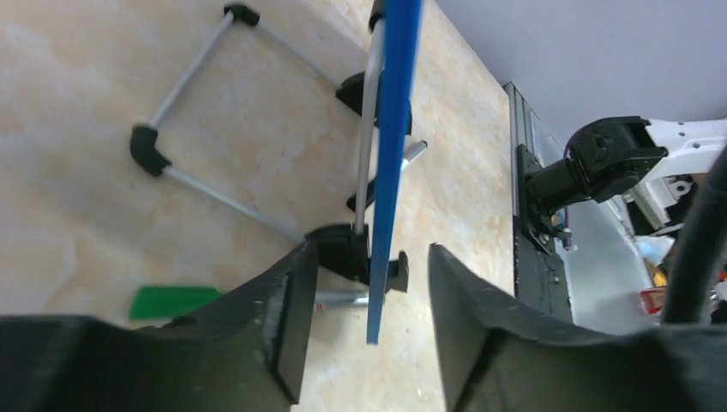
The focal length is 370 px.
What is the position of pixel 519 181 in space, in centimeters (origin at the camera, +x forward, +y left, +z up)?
(52.0, -21.1, 3.4)

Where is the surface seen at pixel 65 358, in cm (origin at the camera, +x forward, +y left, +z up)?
(3.2, 2.7, -1.3)

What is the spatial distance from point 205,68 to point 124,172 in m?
0.089

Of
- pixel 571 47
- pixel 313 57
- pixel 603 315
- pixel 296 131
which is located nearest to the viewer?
pixel 296 131

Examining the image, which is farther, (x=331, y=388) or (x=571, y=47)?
(x=571, y=47)

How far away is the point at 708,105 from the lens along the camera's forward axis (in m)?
0.692

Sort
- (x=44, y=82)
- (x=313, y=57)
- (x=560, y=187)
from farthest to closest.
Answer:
(x=560, y=187) → (x=313, y=57) → (x=44, y=82)

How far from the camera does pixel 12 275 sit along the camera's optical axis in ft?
0.418

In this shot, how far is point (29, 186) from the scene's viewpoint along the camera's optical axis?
14.1 cm

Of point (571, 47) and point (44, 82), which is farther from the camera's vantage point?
point (571, 47)

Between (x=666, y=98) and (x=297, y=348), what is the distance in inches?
34.34

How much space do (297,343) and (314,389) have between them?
9.7cm

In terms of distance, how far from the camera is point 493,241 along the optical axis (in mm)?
397

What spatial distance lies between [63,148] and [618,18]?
2.585ft

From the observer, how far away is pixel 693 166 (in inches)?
17.51

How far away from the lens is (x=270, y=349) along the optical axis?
0.082 m

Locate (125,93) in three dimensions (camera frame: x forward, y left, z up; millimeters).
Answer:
(182, 121, 56)

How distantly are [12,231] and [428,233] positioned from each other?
258mm

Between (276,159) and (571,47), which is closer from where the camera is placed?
(276,159)

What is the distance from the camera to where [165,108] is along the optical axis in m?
0.189

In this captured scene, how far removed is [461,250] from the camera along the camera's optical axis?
0.343 m

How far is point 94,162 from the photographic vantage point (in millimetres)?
160

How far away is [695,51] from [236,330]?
34.30 inches
